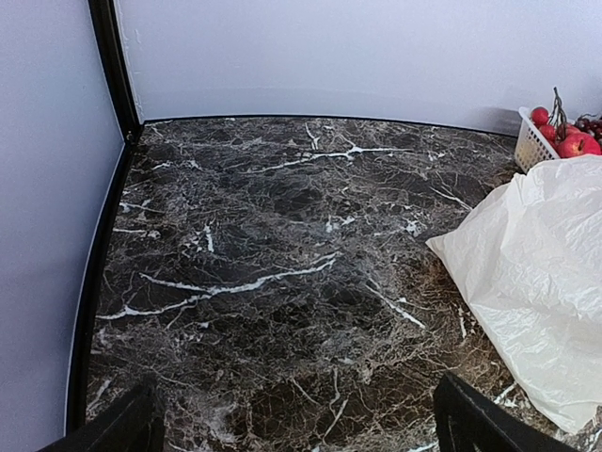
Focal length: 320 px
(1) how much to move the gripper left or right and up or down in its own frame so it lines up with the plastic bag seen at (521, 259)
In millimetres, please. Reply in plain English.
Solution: Shift 213 millimetres to the right and 43 millimetres down.
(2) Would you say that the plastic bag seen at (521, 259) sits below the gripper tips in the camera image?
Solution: No.
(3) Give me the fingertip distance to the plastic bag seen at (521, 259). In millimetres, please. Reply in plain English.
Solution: The plastic bag is 268 millimetres away.
